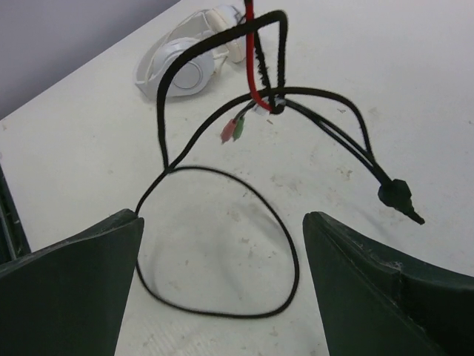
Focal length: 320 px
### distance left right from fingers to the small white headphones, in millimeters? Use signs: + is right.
-21

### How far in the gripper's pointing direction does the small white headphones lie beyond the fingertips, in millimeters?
406

